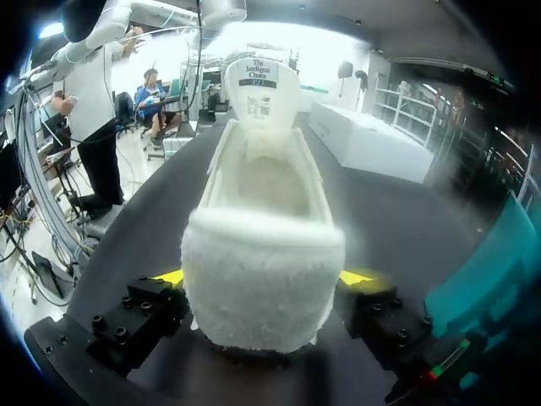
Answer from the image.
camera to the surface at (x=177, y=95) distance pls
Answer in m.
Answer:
1.75 meters.
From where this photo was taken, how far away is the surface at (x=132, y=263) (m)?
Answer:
0.14 meters.
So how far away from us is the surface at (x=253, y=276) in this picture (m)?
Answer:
0.04 meters.
